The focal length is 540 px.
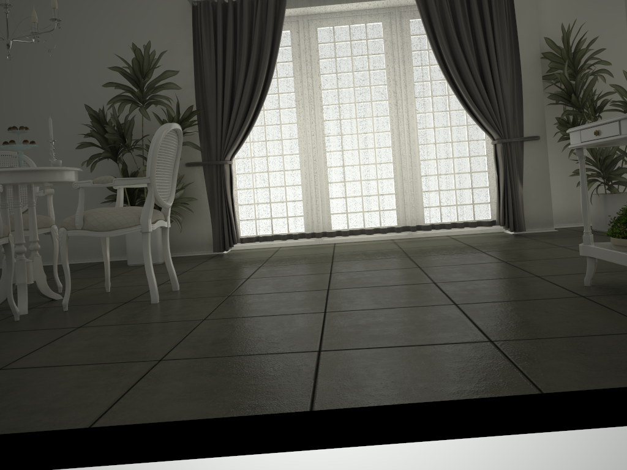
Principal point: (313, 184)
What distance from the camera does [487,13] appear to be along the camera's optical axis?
5.27 metres

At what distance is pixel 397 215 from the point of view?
5460mm

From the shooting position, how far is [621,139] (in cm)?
227

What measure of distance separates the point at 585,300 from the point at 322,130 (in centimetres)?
347

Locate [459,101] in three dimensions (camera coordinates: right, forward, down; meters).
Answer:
(1.44, 5.33, -0.81)

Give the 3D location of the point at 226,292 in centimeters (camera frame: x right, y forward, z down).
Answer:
(-53, 331, 66)

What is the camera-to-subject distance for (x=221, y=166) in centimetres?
534

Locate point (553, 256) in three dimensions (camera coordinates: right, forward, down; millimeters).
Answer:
(1695, 3812, 509)

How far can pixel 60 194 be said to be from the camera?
576 centimetres

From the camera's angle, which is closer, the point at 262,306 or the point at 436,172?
the point at 262,306

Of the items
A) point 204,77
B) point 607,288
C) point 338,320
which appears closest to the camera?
point 338,320

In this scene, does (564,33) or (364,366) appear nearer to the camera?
(364,366)

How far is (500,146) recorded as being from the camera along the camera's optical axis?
5.22m

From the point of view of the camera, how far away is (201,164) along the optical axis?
5492 mm

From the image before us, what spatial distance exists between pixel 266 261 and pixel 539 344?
3.12m

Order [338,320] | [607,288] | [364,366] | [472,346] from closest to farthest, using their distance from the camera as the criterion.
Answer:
1. [364,366]
2. [472,346]
3. [338,320]
4. [607,288]

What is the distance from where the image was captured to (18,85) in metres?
5.80

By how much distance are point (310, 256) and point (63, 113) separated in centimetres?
312

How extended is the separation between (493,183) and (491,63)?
120 cm

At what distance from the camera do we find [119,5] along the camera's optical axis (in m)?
5.75

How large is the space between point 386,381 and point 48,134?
17.3ft

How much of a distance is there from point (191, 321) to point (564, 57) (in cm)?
456

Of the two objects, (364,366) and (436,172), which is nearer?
(364,366)
